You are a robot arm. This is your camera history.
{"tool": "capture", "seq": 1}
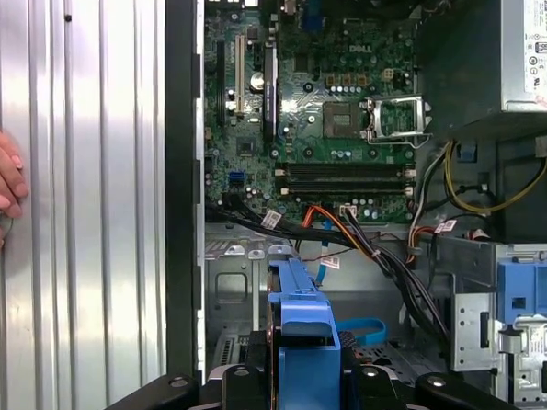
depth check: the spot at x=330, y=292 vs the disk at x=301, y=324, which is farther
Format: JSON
{"estimate": "spot at x=330, y=292"}
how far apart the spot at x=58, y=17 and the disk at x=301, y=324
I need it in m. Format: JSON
{"estimate_m": 0.479}
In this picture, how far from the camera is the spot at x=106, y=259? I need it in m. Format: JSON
{"estimate_m": 0.427}
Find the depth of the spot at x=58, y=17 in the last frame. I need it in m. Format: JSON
{"estimate_m": 0.428}
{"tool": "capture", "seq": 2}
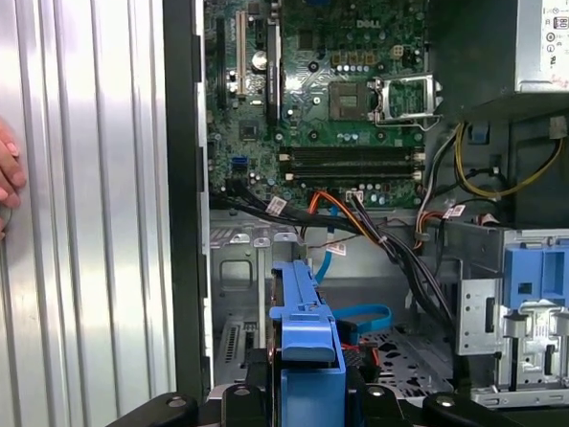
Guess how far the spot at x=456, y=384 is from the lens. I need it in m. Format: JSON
{"estimate_m": 0.320}
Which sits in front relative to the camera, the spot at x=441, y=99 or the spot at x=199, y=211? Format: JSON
{"estimate": "spot at x=199, y=211"}
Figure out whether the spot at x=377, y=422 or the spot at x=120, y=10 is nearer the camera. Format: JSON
{"estimate": "spot at x=377, y=422"}
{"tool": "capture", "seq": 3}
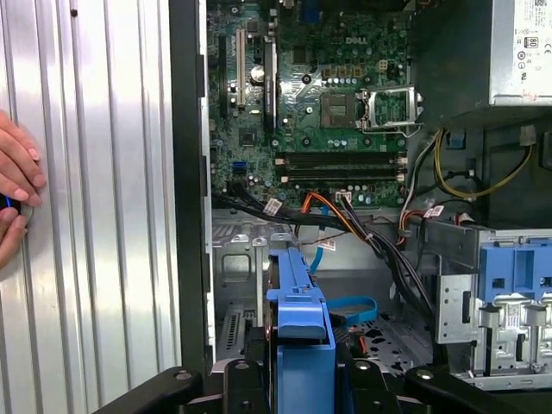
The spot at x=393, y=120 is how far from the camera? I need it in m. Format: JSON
{"estimate_m": 0.423}
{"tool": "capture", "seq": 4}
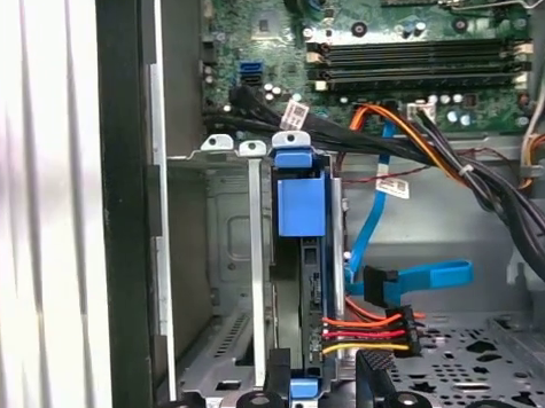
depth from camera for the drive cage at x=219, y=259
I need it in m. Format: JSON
{"estimate_m": 0.370}
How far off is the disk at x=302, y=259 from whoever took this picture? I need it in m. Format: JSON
{"estimate_m": 0.214}
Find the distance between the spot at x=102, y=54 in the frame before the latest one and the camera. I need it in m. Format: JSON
{"estimate_m": 0.418}
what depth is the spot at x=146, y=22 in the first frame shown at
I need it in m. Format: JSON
{"estimate_m": 0.433}
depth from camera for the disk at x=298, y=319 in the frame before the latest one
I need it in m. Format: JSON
{"estimate_m": 0.129}
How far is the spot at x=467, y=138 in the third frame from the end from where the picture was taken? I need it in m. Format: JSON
{"estimate_m": 0.448}
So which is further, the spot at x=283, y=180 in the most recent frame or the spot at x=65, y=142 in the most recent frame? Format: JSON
{"estimate": "spot at x=65, y=142 in the most recent frame"}
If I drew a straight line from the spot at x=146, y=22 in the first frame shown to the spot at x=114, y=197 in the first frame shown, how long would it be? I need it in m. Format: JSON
{"estimate_m": 0.211}
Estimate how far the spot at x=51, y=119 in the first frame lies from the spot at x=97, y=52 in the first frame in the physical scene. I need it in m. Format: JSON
{"estimate_m": 0.095}
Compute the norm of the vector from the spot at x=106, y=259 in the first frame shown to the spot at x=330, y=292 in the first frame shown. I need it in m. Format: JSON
{"estimate_m": 0.270}
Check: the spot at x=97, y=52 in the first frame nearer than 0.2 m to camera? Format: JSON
{"estimate": false}
